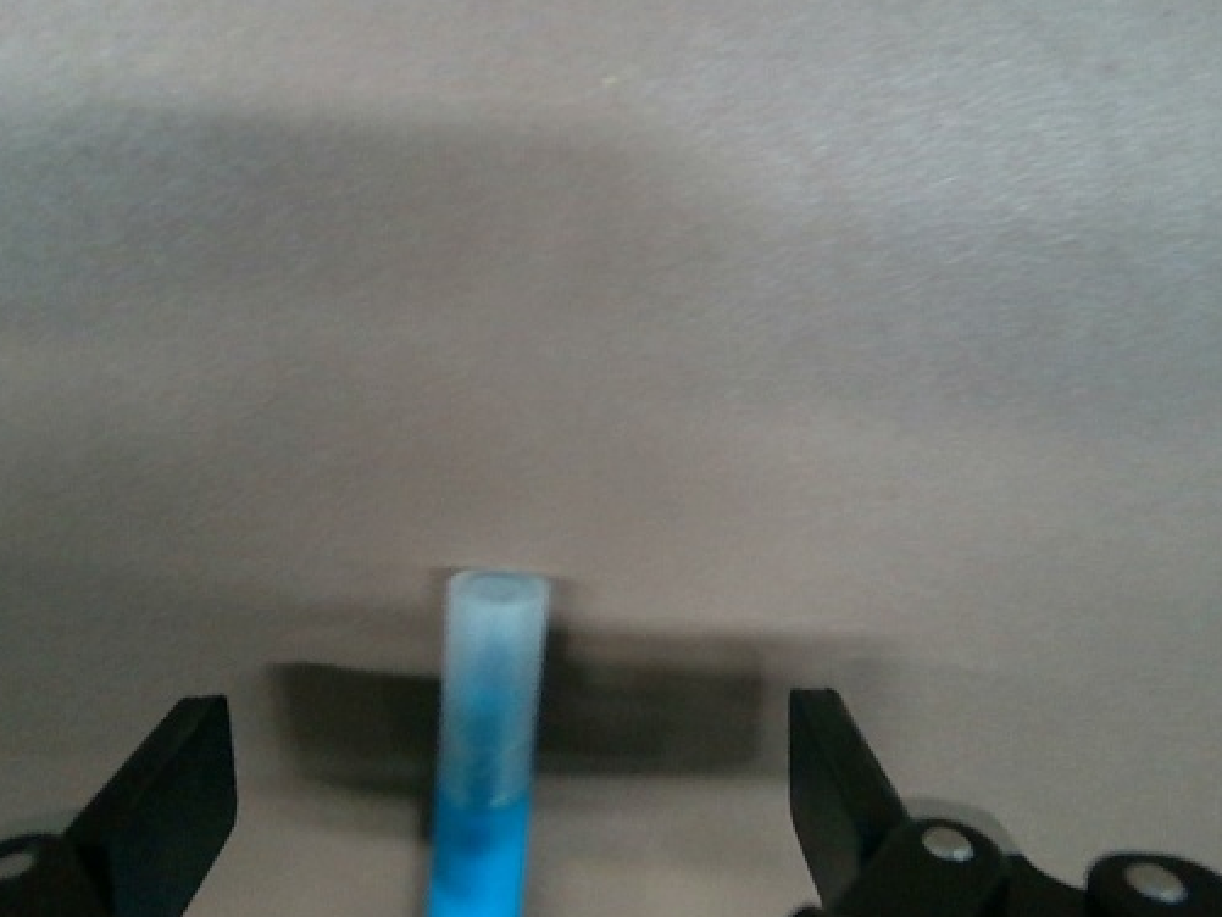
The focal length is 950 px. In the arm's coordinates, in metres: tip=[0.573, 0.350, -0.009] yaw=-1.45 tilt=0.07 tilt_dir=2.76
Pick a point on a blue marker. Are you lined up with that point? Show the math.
Blue marker: pixel (496, 623)
Where the gripper would land: (511, 708)
Error right in the picture ~ 0.000 m
Error up in the picture ~ 0.023 m
Picture right, in the arm's axes = (cos(yaw), sin(yaw)) = (cos(-1.45), sin(-1.45)) = (0.121, -0.993)
Picture up, in the arm's axes = (-sin(yaw), cos(yaw)) = (0.993, 0.121)
Move = error right * picture right + error up * picture up = 0.000 * (0.121, -0.993) + 0.023 * (0.993, 0.121) = (0.023, 0.003) m
Target = tip + move = (0.573, 0.350) + (0.023, 0.003) = (0.596, 0.353) m
Length of the move = sqrt(0.023**2 + 0.003**2) = 0.023 m
Lined up (within 0.02 m)? 0.023 >= 0.02, so no
